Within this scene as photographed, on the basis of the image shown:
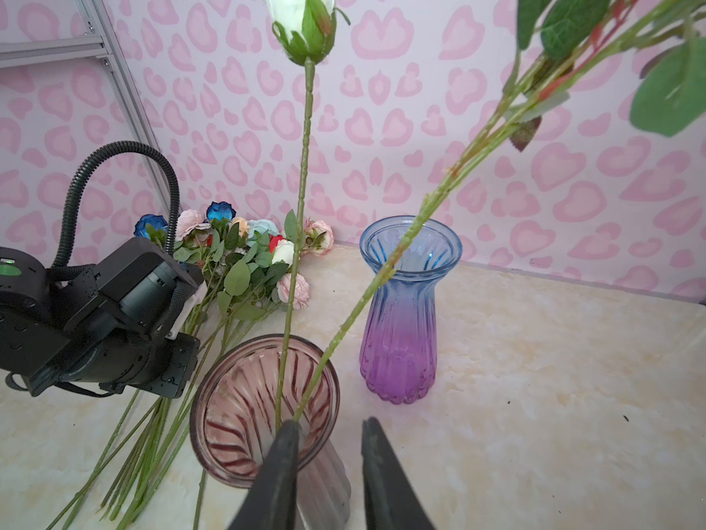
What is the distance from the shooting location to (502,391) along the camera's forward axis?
0.42m

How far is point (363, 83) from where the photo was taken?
1.750 feet

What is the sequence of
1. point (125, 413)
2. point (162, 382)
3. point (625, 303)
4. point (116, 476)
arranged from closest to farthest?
point (162, 382) → point (116, 476) → point (125, 413) → point (625, 303)

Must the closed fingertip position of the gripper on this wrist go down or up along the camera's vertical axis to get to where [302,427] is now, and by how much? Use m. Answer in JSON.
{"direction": "down", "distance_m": 0.062}

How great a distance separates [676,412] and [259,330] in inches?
22.77

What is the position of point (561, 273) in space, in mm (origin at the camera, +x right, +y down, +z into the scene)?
(404, 16, 618)

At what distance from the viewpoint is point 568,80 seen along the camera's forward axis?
142 mm

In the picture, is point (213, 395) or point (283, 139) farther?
point (283, 139)

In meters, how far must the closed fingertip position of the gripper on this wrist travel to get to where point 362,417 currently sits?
0.33

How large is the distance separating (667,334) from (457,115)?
45.4 cm

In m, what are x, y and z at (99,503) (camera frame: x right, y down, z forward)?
(-0.293, 0.257, 0.314)

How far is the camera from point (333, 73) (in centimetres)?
53.7

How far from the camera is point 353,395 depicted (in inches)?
16.32

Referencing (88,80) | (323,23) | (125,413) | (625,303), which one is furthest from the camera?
(88,80)

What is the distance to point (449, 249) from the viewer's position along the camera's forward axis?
0.31m

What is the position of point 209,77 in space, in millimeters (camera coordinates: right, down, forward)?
(-305, -371, 602)

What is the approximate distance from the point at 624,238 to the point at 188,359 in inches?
27.70

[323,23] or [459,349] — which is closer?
[323,23]

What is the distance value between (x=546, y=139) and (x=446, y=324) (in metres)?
0.32

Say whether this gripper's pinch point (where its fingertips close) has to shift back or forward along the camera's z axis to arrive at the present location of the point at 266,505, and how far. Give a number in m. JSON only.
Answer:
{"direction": "back", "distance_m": 0.033}

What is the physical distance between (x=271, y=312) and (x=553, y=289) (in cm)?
51.7

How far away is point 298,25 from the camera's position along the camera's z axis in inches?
7.28

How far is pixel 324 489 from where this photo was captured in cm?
24.4

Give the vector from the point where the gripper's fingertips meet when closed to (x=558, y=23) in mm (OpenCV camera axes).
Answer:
(92, -143, 35)

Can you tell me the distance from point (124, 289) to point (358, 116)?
1.595 feet

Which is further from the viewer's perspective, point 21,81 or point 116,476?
point 21,81

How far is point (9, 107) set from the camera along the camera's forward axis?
0.48 meters
